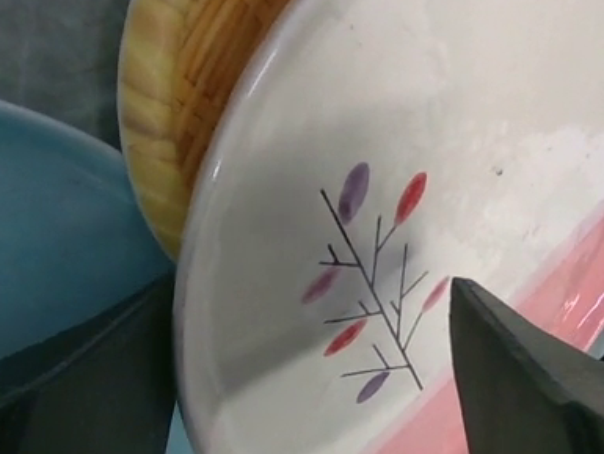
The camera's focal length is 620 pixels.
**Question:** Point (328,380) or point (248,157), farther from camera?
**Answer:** Point (328,380)

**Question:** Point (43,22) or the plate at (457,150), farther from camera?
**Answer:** The plate at (457,150)

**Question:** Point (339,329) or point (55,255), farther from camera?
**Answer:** Point (339,329)

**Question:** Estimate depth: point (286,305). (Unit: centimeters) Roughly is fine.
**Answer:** 15 cm

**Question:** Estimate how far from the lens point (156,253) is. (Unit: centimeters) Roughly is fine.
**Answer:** 15 cm

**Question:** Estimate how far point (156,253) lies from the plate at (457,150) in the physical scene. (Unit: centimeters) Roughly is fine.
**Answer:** 8 cm

